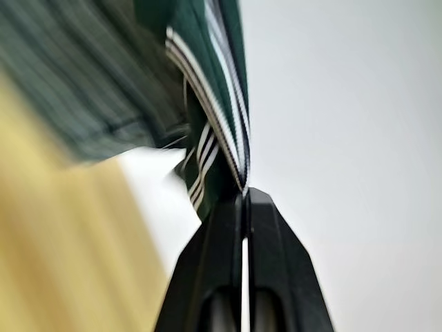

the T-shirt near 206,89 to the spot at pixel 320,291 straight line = 7.7 centimetres
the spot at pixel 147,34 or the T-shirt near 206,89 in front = The T-shirt near 206,89
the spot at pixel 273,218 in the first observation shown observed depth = 7.0 centimetres
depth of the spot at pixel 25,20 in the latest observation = 19.6 centimetres
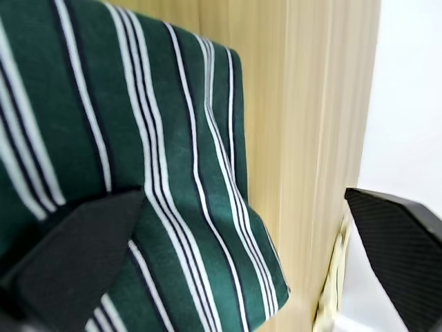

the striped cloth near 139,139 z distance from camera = 8.6 centimetres
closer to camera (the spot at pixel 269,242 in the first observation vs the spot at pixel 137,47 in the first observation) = The spot at pixel 269,242 in the first observation
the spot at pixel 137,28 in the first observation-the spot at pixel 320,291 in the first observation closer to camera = The spot at pixel 320,291 in the first observation
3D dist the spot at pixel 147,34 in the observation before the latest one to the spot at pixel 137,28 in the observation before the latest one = 1.6 centimetres
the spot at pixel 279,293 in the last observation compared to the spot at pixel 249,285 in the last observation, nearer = The spot at pixel 249,285 in the last observation
